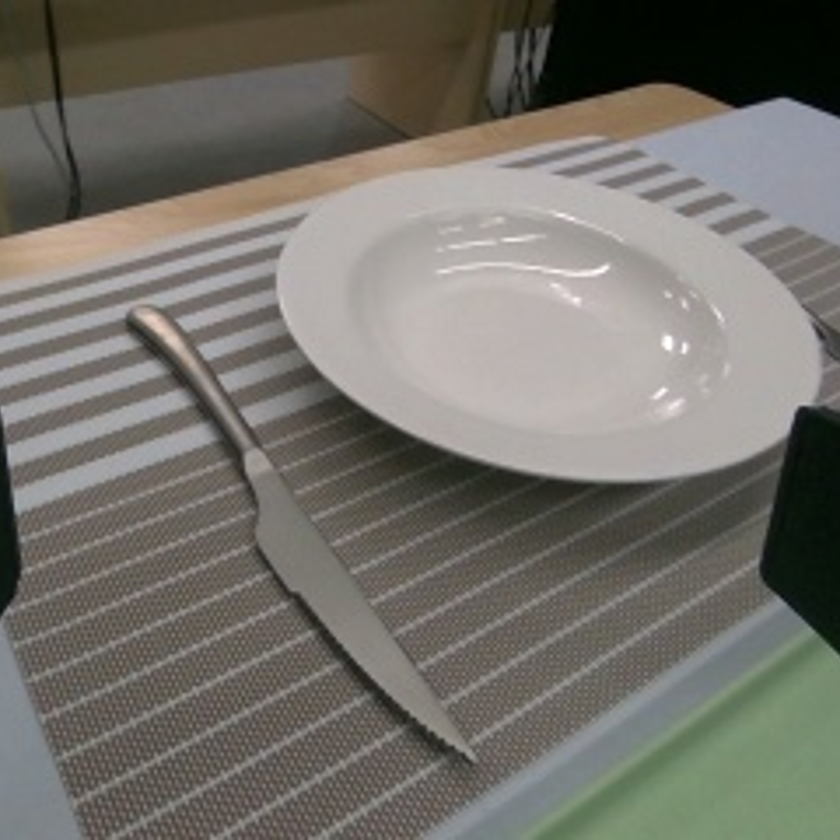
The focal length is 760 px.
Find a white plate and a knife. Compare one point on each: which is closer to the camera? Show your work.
White plate: at (533, 316), depth: about 34.4 cm
Knife: at (299, 554), depth: about 24.7 cm
Comparison: 24.7 < 34.4
Closer to the camera: knife
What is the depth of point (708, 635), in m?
0.235
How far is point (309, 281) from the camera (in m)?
0.310
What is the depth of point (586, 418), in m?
0.294
